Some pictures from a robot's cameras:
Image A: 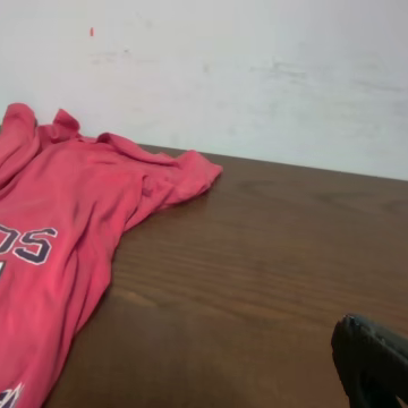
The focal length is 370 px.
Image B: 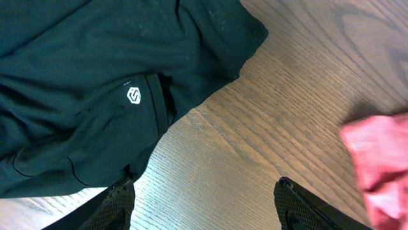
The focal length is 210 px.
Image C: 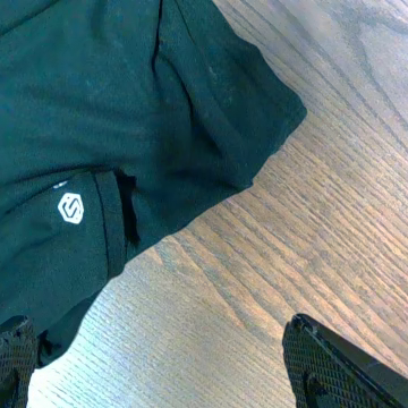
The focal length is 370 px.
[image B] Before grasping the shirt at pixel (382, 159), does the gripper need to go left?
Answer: No
